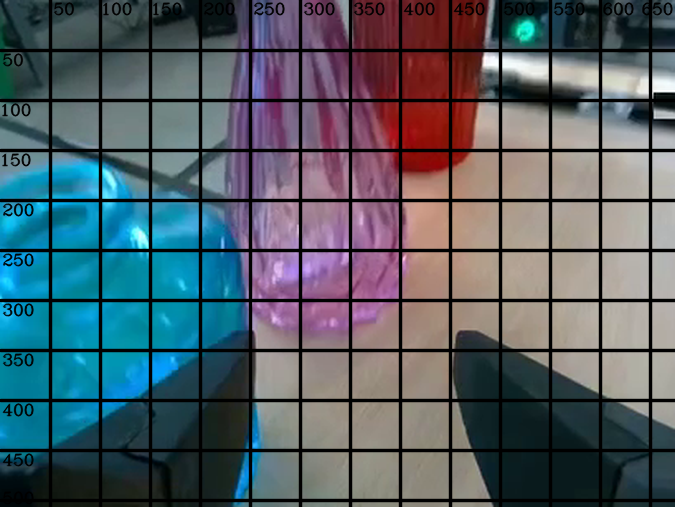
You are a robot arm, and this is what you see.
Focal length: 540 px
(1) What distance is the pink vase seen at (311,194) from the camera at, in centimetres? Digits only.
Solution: 17.4
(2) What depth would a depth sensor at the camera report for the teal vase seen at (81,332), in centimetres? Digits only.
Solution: 9.5
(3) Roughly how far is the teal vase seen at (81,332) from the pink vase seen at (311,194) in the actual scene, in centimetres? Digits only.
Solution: 9.4
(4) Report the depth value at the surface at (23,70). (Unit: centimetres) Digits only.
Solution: 292.2
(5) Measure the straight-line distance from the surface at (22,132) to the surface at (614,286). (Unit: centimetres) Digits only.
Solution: 292.3
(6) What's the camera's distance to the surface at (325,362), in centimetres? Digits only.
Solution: 18.8
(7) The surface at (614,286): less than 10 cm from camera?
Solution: Nope
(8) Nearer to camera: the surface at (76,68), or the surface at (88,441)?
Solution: surface at (88,441)
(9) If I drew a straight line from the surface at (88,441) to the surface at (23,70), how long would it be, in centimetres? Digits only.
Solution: 350.6
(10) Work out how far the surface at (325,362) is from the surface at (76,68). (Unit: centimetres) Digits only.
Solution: 340.9
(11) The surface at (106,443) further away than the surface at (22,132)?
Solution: Nope
